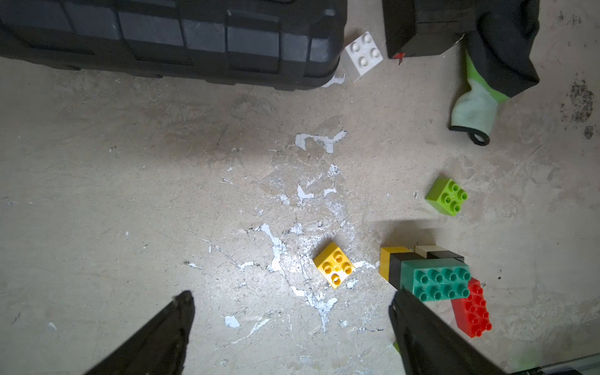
Question: Tell me the sideways offset of the lime green square brick near (446, 196) relative to the end effector.
(A) left by 17.3cm (B) right by 17.3cm
Answer: (B) right by 17.3cm

Question: Side of the big black plastic tool case near (169, 42) with respect to the end effector: left or right?
(A) right (B) left
Answer: (B) left

Question: Along the tool's pointing axis, how far past the tip is the long red brick near (472, 312)?
(A) 10.4cm (B) 5.6cm (C) 36.0cm (D) 19.3cm
Answer: (A) 10.4cm

Question: What is the depth gap between the gripper fingertips and the loose yellow square studded brick near (334, 265), along the approach direction only?
(A) 10.4cm (B) 14.9cm (C) 7.2cm (D) 21.3cm
Answer: (A) 10.4cm

Question: Left/right offset of the white square brick near (363, 55) with respect to the end effector?
(A) right by 6.9cm (B) left by 6.9cm
Answer: (A) right by 6.9cm

Question: Say which of the part-built giraffe near (434, 282) and the small plain black box near (415, 29) is closer to the gripper's fingertips.
(A) the small plain black box (B) the part-built giraffe
Answer: (B) the part-built giraffe

Question: If you want to line up with the loose yellow square studded brick near (334, 265), is it a left or a right move?
(A) right (B) left
Answer: (A) right

